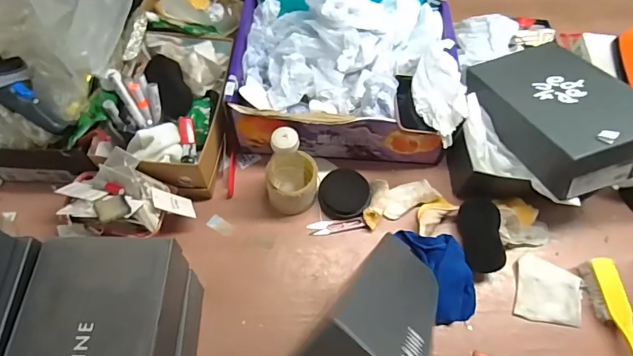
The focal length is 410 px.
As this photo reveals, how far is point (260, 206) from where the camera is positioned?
2.485ft

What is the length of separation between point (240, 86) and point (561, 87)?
0.545 metres

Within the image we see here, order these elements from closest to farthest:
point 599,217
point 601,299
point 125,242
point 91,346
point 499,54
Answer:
point 91,346 < point 125,242 < point 601,299 < point 599,217 < point 499,54

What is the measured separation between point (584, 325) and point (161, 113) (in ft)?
2.608

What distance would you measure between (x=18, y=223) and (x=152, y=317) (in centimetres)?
43.5

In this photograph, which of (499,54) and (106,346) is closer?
(106,346)

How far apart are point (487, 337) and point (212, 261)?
1.514 ft

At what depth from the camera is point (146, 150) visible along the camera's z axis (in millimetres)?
670

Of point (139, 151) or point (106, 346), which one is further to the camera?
point (139, 151)

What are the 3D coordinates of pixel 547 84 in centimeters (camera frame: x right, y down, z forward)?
(39.5, -15.9, 69.7)

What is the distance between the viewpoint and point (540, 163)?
0.649 m

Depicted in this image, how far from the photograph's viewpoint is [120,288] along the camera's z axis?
1.569 ft

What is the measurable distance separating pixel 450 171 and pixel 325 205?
0.821 ft

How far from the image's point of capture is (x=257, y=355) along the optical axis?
2.032ft

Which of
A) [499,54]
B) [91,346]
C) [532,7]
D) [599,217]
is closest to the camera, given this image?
[91,346]

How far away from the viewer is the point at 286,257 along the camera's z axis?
2.317 ft

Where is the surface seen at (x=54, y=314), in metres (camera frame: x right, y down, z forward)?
(-0.299, 0.155, 0.465)

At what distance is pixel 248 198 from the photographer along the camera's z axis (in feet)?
2.493

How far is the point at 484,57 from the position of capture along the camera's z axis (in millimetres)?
816

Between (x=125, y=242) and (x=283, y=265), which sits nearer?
(x=125, y=242)

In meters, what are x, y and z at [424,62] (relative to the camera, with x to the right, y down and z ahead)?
(0.187, -0.201, 0.710)

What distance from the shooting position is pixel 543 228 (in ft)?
2.342

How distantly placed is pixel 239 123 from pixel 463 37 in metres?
0.487
